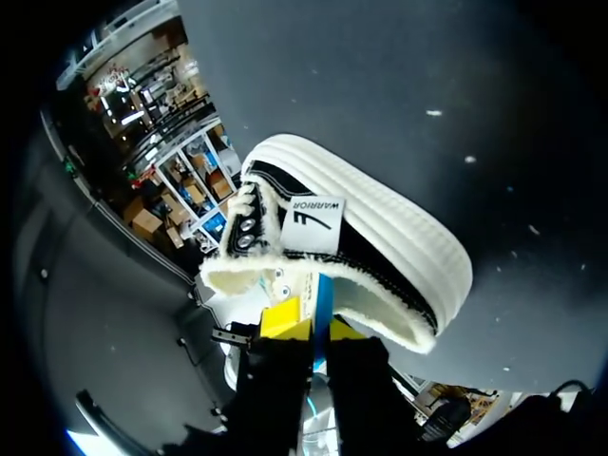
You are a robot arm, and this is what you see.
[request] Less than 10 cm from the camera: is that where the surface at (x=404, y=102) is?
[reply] Yes.
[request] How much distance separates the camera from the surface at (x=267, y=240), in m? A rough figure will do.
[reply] 0.12 m.
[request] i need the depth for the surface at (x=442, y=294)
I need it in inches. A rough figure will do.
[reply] 3 in.
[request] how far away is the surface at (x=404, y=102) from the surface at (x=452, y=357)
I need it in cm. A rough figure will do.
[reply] 25 cm.
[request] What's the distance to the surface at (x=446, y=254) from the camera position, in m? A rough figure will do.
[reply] 0.09 m.
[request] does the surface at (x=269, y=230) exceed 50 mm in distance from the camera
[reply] Yes.
